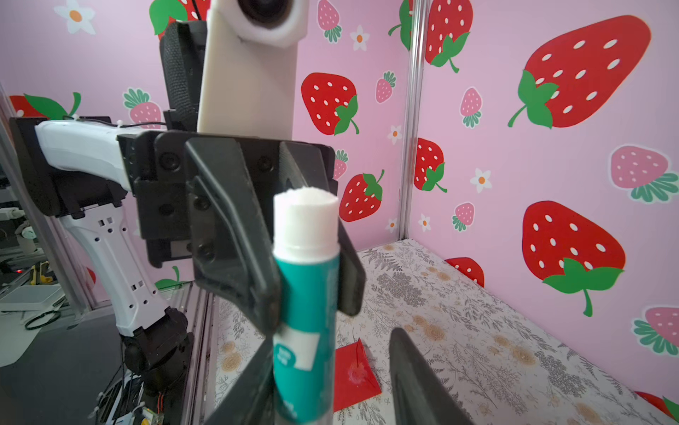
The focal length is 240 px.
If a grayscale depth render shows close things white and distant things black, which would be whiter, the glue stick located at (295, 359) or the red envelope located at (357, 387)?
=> The glue stick.
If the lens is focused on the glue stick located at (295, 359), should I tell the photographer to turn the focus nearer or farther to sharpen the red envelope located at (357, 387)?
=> Farther.
